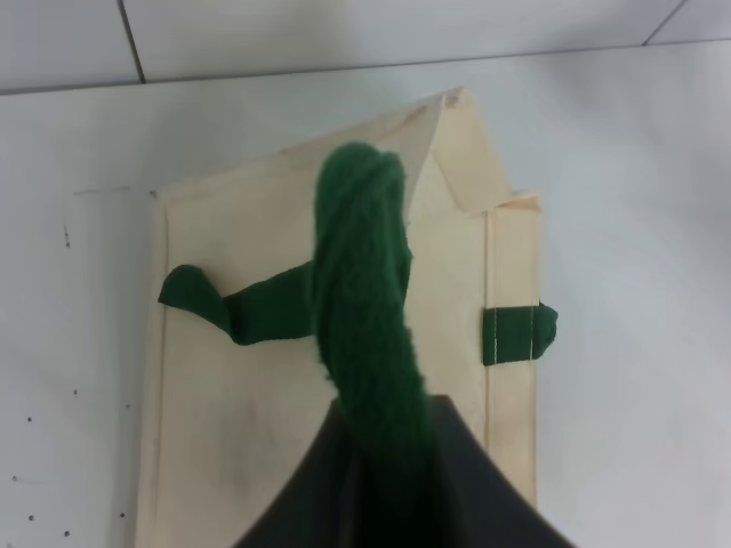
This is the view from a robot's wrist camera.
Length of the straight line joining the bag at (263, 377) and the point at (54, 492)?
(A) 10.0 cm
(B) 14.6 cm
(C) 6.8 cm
(B) 14.6 cm
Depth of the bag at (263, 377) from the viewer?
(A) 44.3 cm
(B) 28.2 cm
(A) 44.3 cm
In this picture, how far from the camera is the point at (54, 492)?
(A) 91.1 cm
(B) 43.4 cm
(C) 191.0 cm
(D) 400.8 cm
(B) 43.4 cm
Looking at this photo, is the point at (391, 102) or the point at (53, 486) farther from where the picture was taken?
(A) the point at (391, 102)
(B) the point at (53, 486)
(A) the point at (391, 102)
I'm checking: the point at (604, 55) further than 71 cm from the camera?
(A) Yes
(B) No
(B) No
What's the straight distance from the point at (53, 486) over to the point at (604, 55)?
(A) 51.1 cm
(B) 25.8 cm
(A) 51.1 cm
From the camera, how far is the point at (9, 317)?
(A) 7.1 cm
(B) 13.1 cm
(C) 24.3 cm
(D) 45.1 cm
(D) 45.1 cm
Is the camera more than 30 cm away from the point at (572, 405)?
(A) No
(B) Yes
(B) Yes
